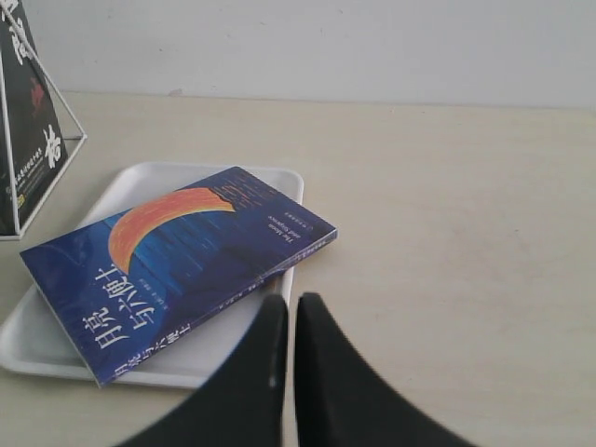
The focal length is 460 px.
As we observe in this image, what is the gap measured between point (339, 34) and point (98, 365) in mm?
488

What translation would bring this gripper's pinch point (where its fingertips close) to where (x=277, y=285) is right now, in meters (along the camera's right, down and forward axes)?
(-0.015, 0.034, 0.250)

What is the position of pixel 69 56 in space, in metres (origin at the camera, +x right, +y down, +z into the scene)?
(-0.320, -0.208, 0.653)

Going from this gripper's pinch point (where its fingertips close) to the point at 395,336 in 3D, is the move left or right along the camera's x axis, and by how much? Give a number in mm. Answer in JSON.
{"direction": "right", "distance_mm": 72}

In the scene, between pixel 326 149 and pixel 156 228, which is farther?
pixel 326 149

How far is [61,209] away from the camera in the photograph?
45.9 cm

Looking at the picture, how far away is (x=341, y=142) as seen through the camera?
22.54 inches

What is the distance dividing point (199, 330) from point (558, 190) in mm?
391

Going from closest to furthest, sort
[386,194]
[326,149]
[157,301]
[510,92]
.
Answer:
[157,301]
[386,194]
[326,149]
[510,92]

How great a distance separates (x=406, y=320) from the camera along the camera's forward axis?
0.346 metres

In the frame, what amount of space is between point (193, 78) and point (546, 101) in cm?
49.6

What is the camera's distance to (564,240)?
1.380ft

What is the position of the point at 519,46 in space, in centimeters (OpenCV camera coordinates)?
(28.8, -20.5, 60.0)

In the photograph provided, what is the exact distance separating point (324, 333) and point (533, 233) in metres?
0.397

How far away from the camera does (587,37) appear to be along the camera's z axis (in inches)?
23.08

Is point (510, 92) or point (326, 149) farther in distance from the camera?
point (510, 92)

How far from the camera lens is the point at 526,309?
0.356 metres

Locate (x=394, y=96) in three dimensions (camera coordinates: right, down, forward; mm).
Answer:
(139, -153, 655)

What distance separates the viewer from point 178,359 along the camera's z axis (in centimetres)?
31.8

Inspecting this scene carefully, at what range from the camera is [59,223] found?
0.442 meters

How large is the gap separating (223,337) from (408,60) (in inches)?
18.00

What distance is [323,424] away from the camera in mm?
66

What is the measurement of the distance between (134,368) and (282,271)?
0.127 metres

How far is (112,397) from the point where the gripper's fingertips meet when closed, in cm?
23.0

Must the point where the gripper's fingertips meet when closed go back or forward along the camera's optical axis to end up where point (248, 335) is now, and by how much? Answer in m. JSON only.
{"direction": "back", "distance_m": 0.027}

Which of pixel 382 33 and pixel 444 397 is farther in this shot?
pixel 382 33

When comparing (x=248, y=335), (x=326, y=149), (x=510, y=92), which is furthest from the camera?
(x=510, y=92)
